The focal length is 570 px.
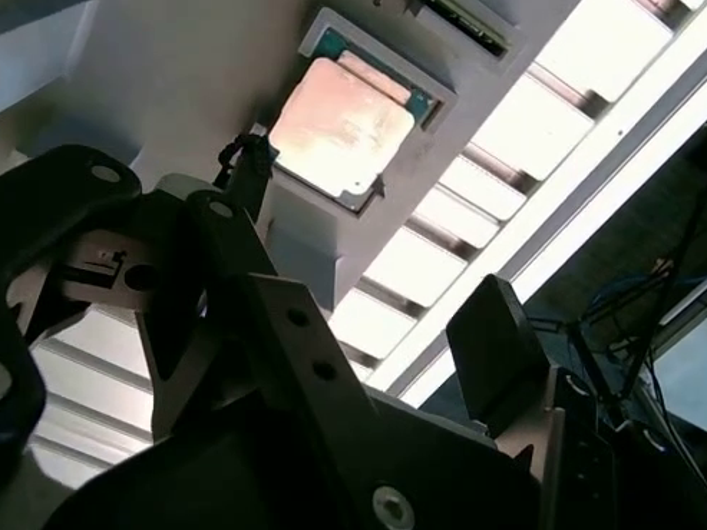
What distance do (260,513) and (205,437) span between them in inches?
0.48

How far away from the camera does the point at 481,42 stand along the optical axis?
0.186 metres

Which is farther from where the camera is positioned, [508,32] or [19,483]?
[508,32]

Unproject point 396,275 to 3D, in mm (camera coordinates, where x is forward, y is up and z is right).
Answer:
(268, -5, 20)

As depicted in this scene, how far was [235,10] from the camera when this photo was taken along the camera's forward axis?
0.198 meters

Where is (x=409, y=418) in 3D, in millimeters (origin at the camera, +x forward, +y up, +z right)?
(90, -24, 9)

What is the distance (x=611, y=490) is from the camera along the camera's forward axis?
8.9 cm

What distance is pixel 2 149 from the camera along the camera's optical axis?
0.226 meters

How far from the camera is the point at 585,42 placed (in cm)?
21.1

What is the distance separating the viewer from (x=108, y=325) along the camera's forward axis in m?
0.283

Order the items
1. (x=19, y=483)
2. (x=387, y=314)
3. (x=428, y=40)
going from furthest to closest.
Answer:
1. (x=387, y=314)
2. (x=428, y=40)
3. (x=19, y=483)

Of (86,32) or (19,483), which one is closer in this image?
(19,483)

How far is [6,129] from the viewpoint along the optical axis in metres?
0.221

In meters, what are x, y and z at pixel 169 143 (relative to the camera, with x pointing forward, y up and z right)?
(0.224, 0.048, -0.073)

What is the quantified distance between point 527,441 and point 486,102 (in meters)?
0.145

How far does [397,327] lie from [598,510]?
20.3 centimetres

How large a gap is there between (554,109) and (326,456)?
19.6 centimetres

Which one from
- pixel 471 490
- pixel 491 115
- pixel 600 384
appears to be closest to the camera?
pixel 471 490

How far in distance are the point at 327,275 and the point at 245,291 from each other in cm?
14.9

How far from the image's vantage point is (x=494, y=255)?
0.263m

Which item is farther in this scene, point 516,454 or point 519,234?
point 519,234

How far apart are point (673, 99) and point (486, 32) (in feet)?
0.310

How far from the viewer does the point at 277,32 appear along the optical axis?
0.202 metres
